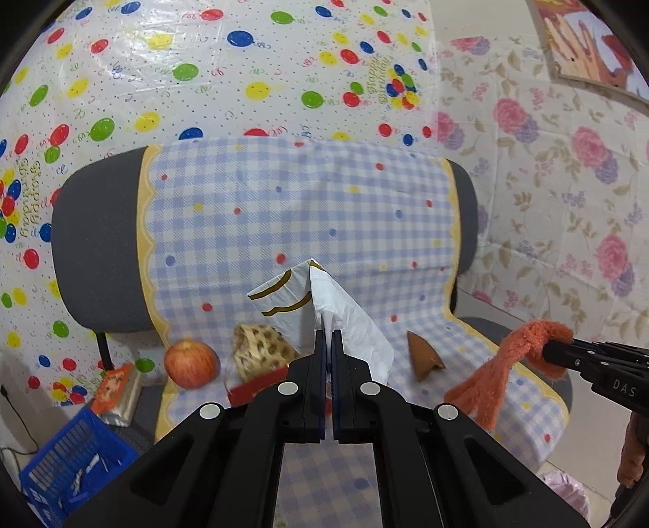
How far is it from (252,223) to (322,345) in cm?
25.2

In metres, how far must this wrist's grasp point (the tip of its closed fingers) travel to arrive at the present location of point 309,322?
0.03

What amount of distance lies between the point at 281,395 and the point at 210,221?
0.29m

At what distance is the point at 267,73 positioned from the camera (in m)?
0.36

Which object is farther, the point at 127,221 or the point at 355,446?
the point at 127,221

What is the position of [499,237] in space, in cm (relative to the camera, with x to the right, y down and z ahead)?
(49.5, -11.4, 59.1)

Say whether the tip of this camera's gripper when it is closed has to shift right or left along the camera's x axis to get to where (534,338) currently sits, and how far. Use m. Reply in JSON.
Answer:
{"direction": "right", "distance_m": 0.171}

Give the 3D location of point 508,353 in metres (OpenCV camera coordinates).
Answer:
(0.149, 0.063, 0.159)

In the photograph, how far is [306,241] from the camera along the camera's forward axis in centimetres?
35.8

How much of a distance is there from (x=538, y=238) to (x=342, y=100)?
1.982ft

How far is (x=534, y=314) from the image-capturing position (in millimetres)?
520

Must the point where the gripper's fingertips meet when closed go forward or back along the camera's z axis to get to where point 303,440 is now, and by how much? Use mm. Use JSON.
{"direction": "back", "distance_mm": 64}

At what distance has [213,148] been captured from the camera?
0.977ft

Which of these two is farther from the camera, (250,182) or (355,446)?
(250,182)

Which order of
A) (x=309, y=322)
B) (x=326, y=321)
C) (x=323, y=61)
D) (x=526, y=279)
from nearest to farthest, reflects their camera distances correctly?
(x=326, y=321) → (x=309, y=322) → (x=323, y=61) → (x=526, y=279)

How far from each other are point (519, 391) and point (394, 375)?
0.715 ft

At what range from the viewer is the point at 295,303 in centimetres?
15.9

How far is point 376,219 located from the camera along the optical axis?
402 mm

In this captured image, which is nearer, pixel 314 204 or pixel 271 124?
pixel 314 204

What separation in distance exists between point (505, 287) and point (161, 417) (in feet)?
2.76

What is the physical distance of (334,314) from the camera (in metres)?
0.13

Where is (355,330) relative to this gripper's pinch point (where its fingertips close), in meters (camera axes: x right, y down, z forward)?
(0.017, -0.002, 0.019)

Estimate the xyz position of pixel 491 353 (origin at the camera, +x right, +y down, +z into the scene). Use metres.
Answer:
(0.302, 0.140, 0.373)

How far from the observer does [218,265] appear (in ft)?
1.03

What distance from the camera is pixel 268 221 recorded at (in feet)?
1.07

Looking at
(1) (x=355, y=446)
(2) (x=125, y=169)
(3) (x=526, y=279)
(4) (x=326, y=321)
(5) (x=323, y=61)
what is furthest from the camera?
(3) (x=526, y=279)

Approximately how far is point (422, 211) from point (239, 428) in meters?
0.46
